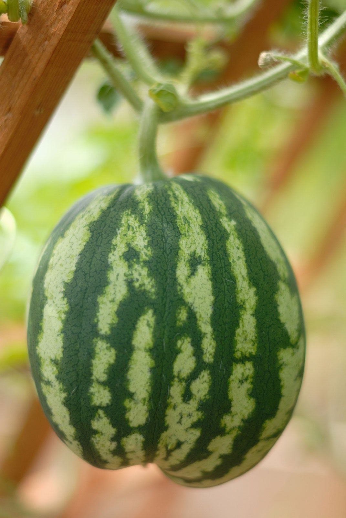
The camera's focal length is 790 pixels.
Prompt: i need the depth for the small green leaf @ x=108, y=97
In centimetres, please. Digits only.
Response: 58.4

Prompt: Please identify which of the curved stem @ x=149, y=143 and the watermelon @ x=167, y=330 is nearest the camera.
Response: watermelon

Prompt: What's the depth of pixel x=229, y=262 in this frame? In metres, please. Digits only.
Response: 0.396

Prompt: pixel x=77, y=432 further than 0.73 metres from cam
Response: no

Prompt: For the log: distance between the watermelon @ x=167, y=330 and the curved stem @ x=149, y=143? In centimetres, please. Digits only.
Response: 12.1

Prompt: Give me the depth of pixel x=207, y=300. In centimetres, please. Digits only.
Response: 38.5

